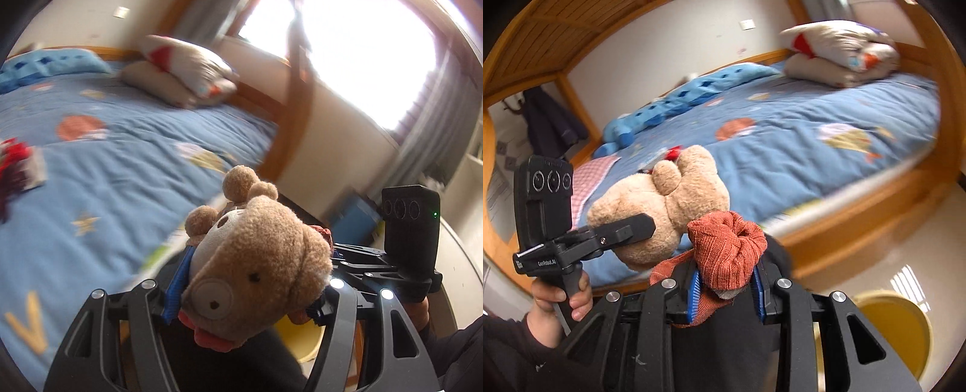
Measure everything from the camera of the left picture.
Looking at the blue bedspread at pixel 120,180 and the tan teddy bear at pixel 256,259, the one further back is the blue bedspread.
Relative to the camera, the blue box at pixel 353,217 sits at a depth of 103.2 cm.
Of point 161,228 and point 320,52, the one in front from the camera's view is point 161,228.
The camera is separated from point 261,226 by 7.7 cm.
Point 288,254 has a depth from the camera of 7.4 cm.
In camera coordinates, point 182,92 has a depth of 67.3 cm.
